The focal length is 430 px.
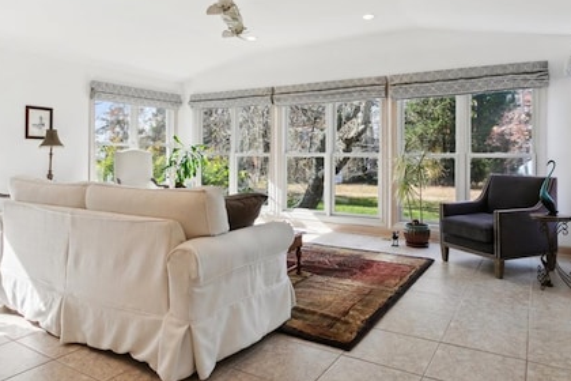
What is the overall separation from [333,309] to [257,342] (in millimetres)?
682

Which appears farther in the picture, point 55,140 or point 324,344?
point 55,140

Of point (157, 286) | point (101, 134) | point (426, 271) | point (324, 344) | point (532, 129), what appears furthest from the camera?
point (101, 134)

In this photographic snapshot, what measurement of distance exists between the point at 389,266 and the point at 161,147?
439 cm

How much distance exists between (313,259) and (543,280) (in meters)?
1.96

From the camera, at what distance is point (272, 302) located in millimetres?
2616

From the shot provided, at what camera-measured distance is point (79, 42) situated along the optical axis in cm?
501

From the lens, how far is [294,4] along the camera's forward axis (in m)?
4.26

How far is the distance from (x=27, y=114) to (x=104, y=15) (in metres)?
1.64

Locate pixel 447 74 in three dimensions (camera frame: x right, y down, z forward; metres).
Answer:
(1.89, -1.36, 4.96)

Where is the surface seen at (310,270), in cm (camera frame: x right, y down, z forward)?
(23, 71, 401)

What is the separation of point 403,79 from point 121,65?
3.91 m

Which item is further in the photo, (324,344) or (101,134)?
(101,134)

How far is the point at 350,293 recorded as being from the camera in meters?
3.37

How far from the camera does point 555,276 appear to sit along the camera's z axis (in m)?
3.88

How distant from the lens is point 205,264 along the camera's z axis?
80.6 inches

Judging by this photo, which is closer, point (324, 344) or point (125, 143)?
point (324, 344)

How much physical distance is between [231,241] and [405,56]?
4.03 meters

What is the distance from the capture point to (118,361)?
2.33 metres

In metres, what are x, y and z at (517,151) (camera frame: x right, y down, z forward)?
(2.61, -0.45, 4.90)

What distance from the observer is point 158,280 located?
215cm

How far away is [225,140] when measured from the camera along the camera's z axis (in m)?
7.03

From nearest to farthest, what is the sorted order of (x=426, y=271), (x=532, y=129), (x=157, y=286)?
1. (x=157, y=286)
2. (x=426, y=271)
3. (x=532, y=129)
